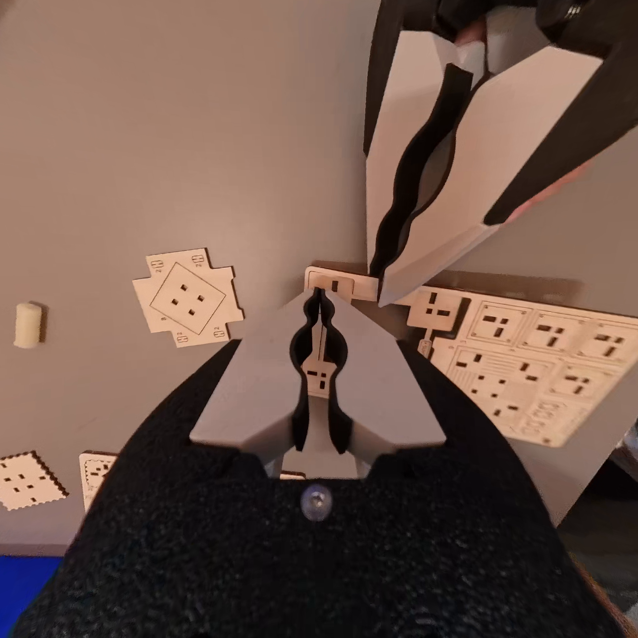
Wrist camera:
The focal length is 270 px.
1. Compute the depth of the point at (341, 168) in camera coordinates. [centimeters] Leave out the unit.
14
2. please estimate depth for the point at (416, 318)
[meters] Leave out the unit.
0.16
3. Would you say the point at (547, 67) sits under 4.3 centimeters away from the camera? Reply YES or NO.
NO
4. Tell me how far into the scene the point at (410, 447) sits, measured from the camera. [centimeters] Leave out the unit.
6
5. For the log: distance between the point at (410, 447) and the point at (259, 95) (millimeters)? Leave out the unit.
162
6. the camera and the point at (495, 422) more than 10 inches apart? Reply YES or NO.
NO
